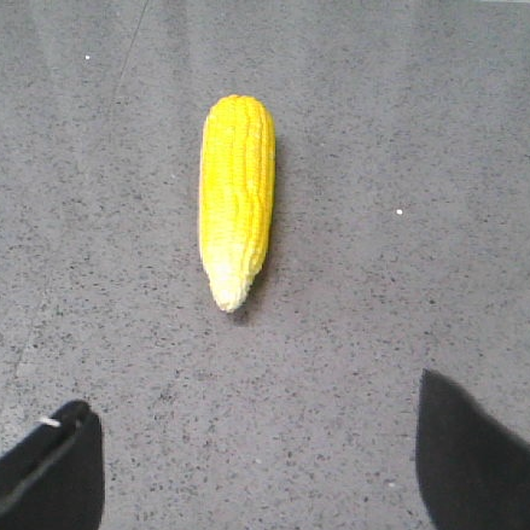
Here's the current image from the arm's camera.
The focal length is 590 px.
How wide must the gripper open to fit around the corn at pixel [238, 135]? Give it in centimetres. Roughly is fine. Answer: 5 centimeters or so.
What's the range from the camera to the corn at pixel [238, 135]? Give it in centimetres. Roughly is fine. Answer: Close to 40 centimeters.
